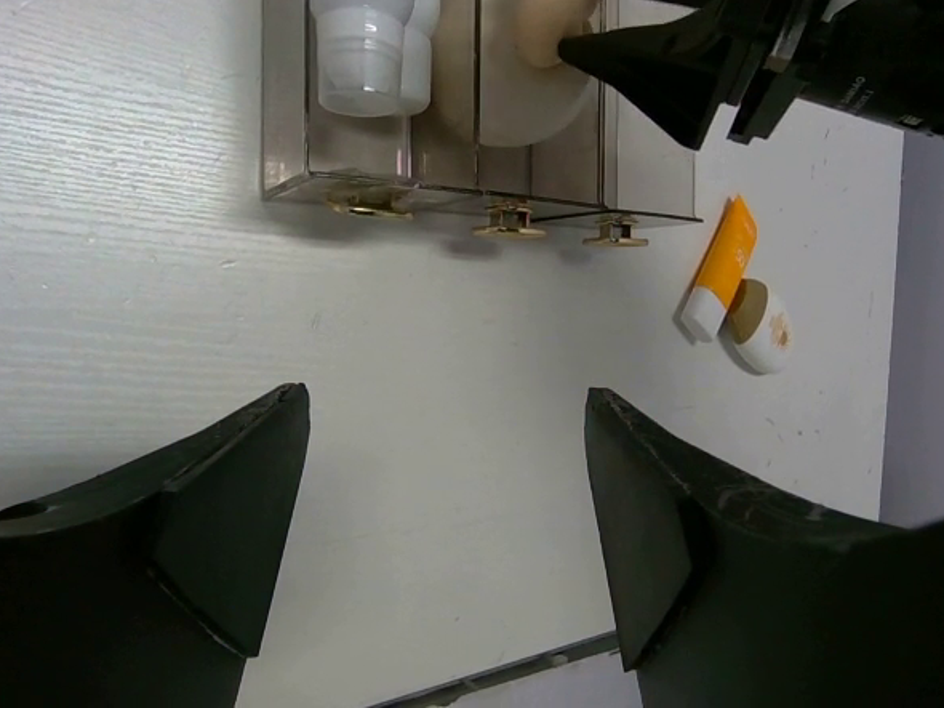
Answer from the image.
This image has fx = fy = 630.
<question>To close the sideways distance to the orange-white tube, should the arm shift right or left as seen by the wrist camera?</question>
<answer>right</answer>
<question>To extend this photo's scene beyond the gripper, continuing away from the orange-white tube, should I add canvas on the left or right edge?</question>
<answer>left</answer>
